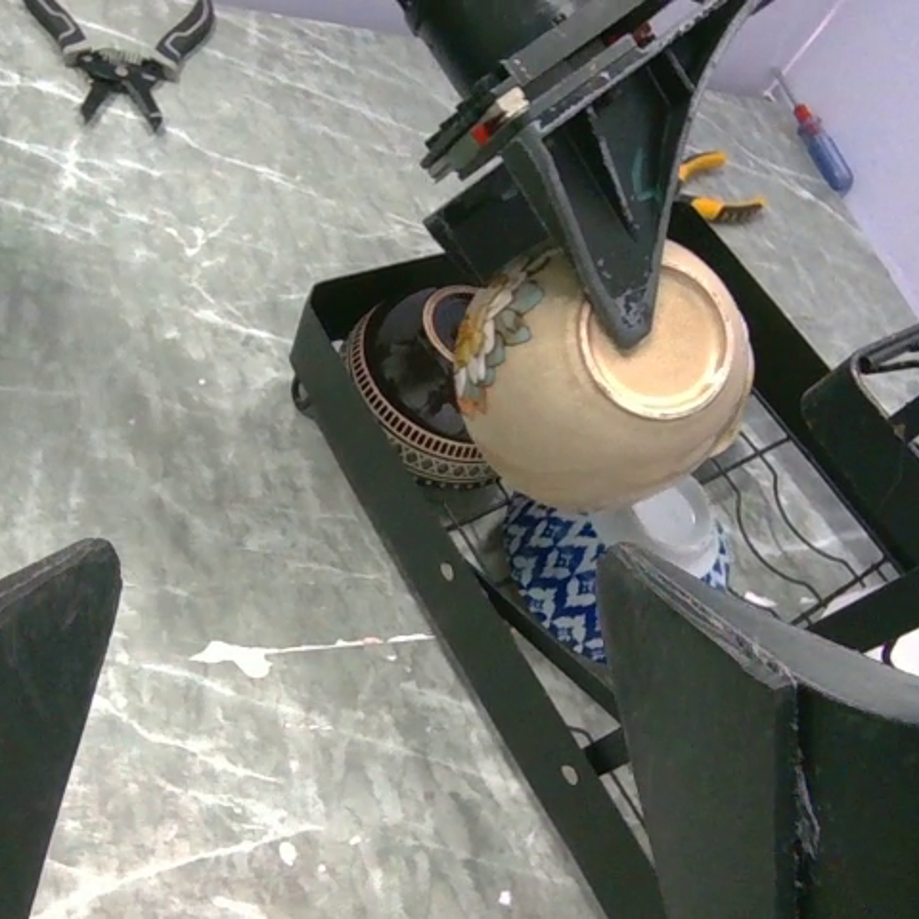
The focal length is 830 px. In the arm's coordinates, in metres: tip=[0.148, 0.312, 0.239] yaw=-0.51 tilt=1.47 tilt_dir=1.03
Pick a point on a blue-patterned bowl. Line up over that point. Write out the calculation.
Blue-patterned bowl: at (556, 540)
Going straight down, the gripper lands at: (213, 813)
Gap right in the picture ≈ 0.136 m
Gap up in the picture ≈ 0.114 m
Picture right, in the arm's axes = (cos(yaw), sin(yaw)) = (cos(-0.51), sin(-0.51)) = (0.873, -0.488)
Picture up, in the arm's axes = (-sin(yaw), cos(yaw)) = (0.488, 0.873)
Move = gap right × picture right + gap up × picture up = 0.136 × (0.873, -0.488) + 0.114 × (0.488, 0.873) = (0.174, 0.033) m
New position = tip + move = (0.148, 0.312) + (0.174, 0.033) = (0.322, 0.345) m
Distance to move = √(0.174² + 0.033²) = 0.177 m
Already lined up (within 0.02 m)? 0.177 ≥ 0.02, so no
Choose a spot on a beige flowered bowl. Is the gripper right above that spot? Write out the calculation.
Beige flowered bowl: at (596, 420)
Going straight down, the gripper lands at: (213, 813)
Gap right in the picture ≈ 0.101 m
Gap up in the picture ≈ 0.104 m
Picture right, in the arm's axes = (cos(yaw), sin(yaw)) = (cos(-0.51), sin(-0.51)) = (0.873, -0.488)
Picture up, in the arm's axes = (-sin(yaw), cos(yaw)) = (0.488, 0.873)
Move = gap right × picture right + gap up × picture up = 0.101 × (0.873, -0.488) + 0.104 × (0.488, 0.873) = (0.139, 0.042) m
New position = tip + move = (0.148, 0.312) + (0.139, 0.042) = (0.287, 0.354) m
Distance to move = √(0.139² + 0.042²) = 0.145 m
Lined up (within 0.02 m)? 0.145 ≥ 0.02, so no
